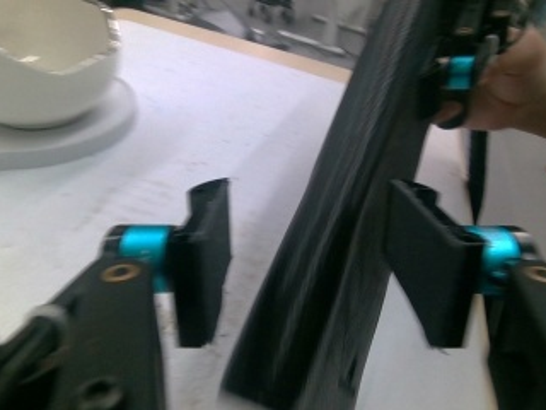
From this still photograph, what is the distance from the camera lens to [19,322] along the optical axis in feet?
0.61

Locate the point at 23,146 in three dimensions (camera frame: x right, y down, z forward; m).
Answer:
(-0.182, -0.043, 0.270)

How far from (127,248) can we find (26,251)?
17.3cm

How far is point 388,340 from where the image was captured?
8.43 inches

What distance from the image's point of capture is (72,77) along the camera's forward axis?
0.26 m

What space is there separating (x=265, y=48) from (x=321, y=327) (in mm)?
564

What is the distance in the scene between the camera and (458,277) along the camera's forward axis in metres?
0.08

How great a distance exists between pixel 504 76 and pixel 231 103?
0.25m

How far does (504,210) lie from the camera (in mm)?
1530

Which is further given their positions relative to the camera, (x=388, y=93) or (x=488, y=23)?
(x=488, y=23)

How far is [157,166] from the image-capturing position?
300 millimetres

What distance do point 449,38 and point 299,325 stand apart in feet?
0.65

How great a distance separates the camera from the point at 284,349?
10.4 cm

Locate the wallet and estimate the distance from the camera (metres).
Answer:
[342,212], 0.133 metres

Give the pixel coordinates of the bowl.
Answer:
[17, 58]

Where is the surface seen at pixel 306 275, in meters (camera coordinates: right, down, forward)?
(0.011, 0.023, 0.118)

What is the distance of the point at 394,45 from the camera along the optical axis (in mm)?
179

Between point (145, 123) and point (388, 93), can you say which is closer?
point (388, 93)

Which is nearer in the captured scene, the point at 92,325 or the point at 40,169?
the point at 92,325
